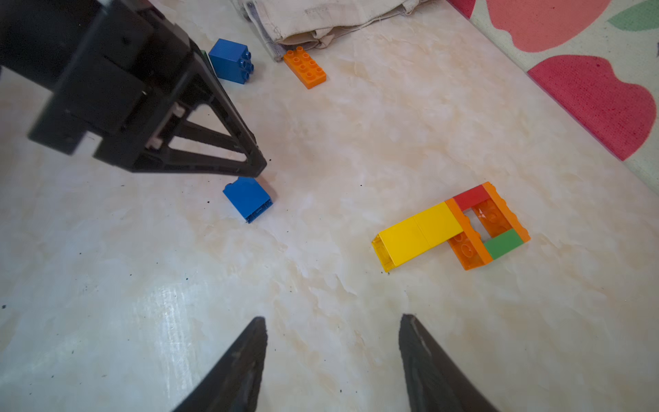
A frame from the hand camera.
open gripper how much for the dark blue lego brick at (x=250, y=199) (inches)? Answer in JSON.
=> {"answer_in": 1.6}
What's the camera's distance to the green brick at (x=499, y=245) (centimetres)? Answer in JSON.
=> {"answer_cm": 21.8}
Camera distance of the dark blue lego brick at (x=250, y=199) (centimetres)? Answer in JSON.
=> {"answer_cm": 23.4}
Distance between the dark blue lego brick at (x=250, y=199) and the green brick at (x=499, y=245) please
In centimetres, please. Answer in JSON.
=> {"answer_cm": 24.5}
